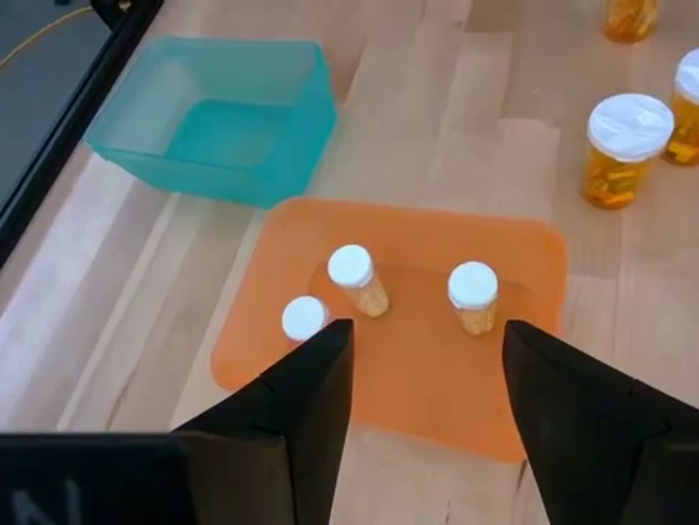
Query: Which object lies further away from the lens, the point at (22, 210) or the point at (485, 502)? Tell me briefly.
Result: That's the point at (22, 210).
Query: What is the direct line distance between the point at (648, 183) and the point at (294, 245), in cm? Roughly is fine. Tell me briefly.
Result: Around 26 centimeters, point to point.
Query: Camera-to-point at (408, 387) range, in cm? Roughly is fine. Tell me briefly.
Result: Close to 31 centimeters.
